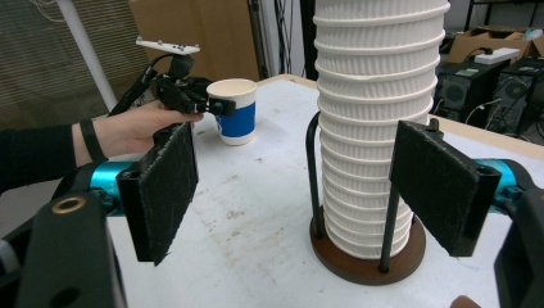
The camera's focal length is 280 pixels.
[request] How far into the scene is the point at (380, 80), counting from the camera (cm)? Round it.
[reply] 16 cm.
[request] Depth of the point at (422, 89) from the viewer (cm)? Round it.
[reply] 17 cm.
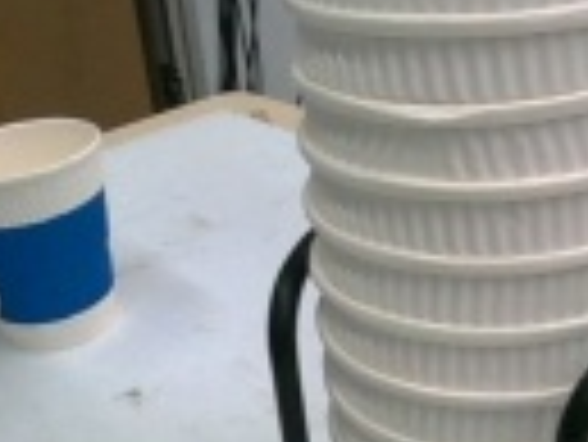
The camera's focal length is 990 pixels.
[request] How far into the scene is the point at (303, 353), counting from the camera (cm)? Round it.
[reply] 44 cm.
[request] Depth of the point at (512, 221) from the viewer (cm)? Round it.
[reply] 18 cm.
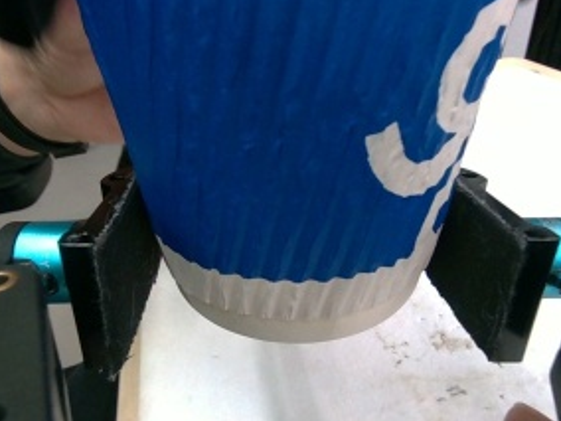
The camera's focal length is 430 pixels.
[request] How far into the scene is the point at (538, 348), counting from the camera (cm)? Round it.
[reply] 24 cm.
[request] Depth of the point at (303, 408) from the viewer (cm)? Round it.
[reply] 22 cm.
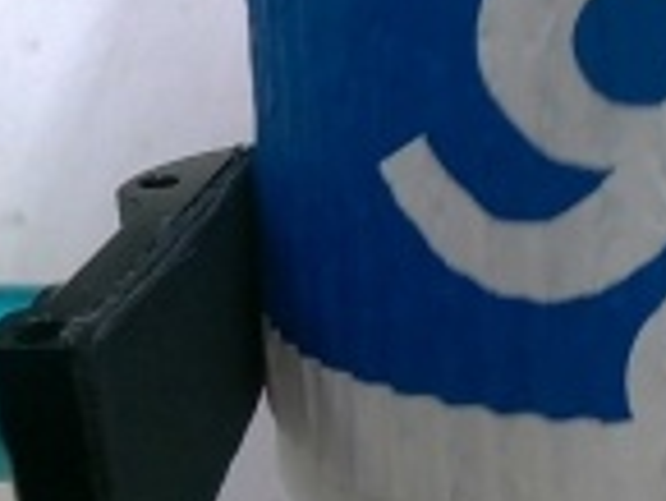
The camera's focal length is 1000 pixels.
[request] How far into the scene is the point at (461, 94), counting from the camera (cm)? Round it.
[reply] 7 cm.
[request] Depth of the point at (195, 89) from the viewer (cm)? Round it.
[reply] 27 cm.
